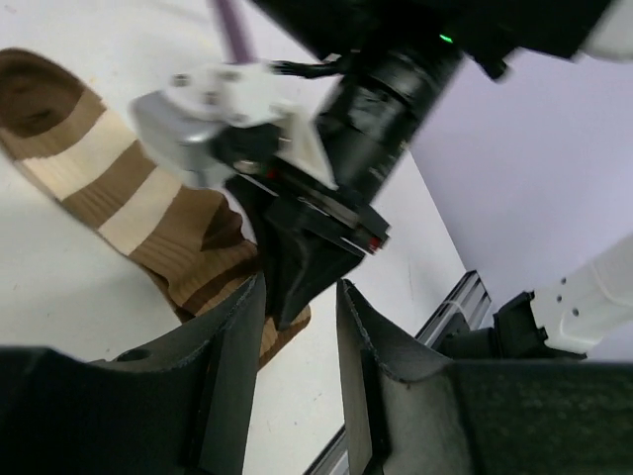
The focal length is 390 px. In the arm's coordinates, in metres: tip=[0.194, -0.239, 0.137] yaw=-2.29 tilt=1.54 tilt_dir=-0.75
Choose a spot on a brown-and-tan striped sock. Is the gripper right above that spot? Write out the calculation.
Brown-and-tan striped sock: pixel (69, 143)
Where the gripper would land: (140, 361)
Gap right in the image ≈ -0.083 m
Gap up in the image ≈ 0.111 m
Image right, in the arm's axes = (cos(yaw), sin(yaw)) = (cos(-2.29), sin(-2.29)) = (-0.659, -0.752)
Image up, in the arm's axes = (-sin(yaw), cos(yaw)) = (0.752, -0.659)
Move = gap right * image right + gap up * image up = -0.083 * (-0.659, -0.752) + 0.111 * (0.752, -0.659) = (0.138, -0.011) m
New position = tip + move = (0.194, -0.239) + (0.138, -0.011) = (0.332, -0.250) m
Distance to move = sqrt(0.138^2 + (-0.011)^2) = 0.138 m
Lined up (within 0.02 m)? 0.138 >= 0.02, so no
